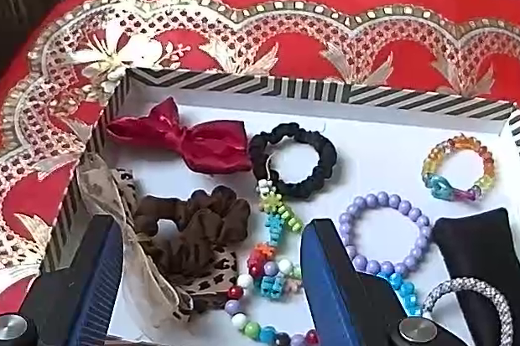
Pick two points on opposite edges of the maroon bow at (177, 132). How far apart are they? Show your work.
Physical size ≈ 9.1 cm
Edges: (132, 116), (248, 157)
Size in pixels = √((248 - 132)² + (157 - 116)²) = 123 px
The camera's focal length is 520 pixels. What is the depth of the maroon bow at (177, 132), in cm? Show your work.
Distance from the camera = focal length × physical size / size in pixels = 520 × 9.1 / 123 = 38.5 cm
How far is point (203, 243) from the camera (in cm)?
31.0
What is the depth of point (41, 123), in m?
0.42
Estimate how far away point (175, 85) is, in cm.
42.1
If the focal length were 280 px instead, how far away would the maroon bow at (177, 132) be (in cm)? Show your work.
Distance from the camera = focal length × physical size / size in pixels = 280 × 9.1 / 123 = 20.7 cm
